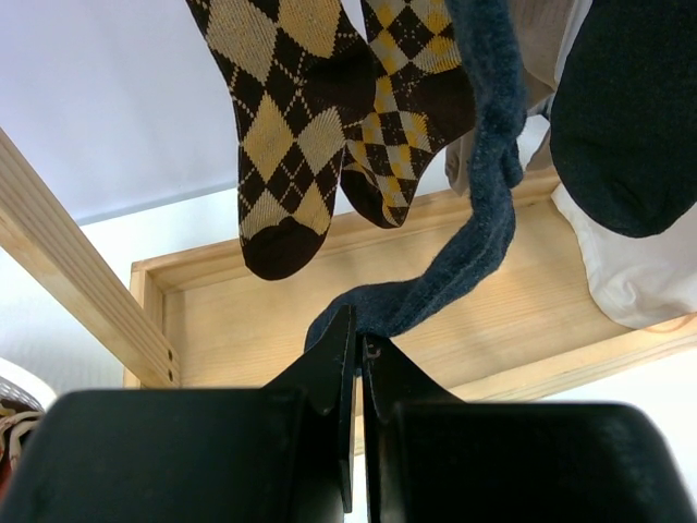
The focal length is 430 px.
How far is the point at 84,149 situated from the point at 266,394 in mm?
604

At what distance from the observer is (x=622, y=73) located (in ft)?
0.691

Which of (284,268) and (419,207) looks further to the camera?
(419,207)

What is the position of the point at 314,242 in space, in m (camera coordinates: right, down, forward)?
(-0.031, -0.015, 0.331)

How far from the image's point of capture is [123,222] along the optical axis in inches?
21.95

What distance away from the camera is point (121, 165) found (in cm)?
55.0

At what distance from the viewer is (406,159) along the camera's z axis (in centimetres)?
30.5

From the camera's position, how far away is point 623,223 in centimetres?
24.6

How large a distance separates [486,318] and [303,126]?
0.907ft

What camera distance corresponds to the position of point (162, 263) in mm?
440

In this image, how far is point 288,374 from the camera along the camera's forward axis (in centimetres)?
8.9

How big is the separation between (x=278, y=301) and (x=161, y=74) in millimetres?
293

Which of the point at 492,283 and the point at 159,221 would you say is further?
the point at 159,221

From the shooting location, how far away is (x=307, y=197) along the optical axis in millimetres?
303

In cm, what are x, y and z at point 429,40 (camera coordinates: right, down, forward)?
(4.4, -12.8, 24.5)

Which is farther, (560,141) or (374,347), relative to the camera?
(560,141)

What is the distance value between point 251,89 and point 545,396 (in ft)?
1.133

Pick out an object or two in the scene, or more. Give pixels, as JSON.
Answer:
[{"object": "navy sock", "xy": [487, 131]}]
